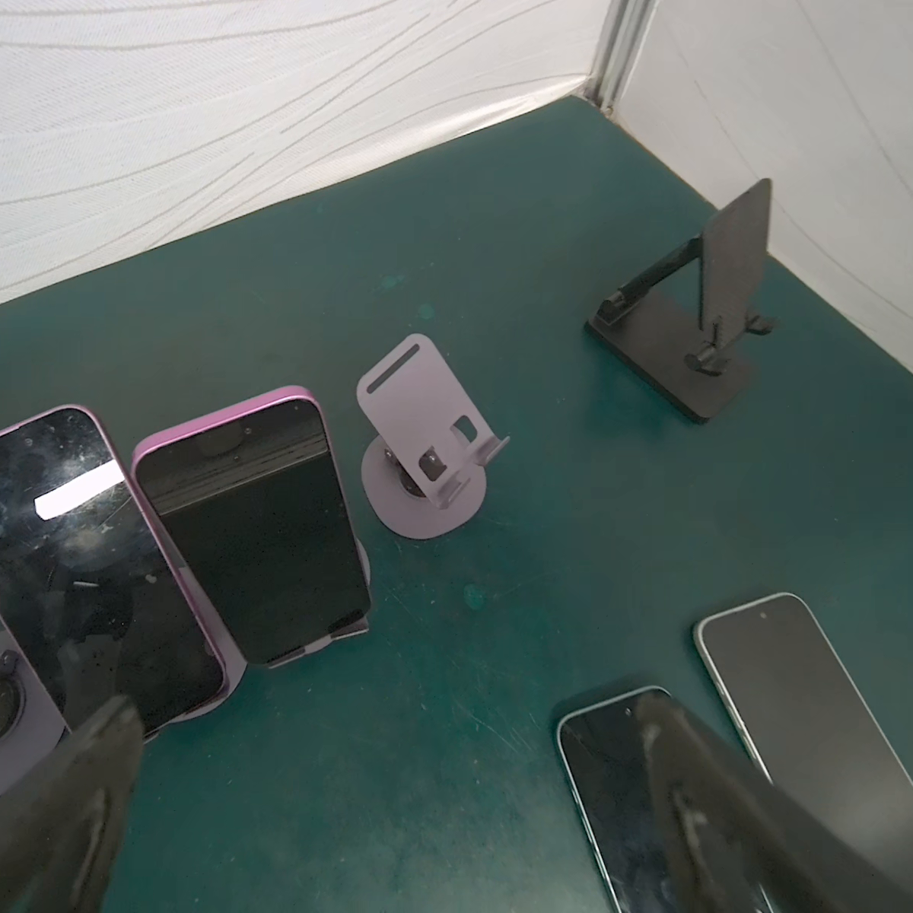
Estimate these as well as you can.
Question: Based on the photo, which is closer to the gripper's fingertips: the purple phone at [79, 568] or the black-screened pale-edged phone at [815, 739]?
Answer: purple phone

Question: Determine whether the gripper fingers lie to the left or right of the black stand at [733, 252] in image coordinates.
Answer: left

Question: In this photo, which way must the black stand at [733, 252] travel vertically to reach the black-screened pale-edged phone at [815, 739]: up or down?
Answer: down

Question: If the gripper travels 14cm the way it's pointing, do its fingertips pass the point level with the black stand at [733, 252]?
Answer: no

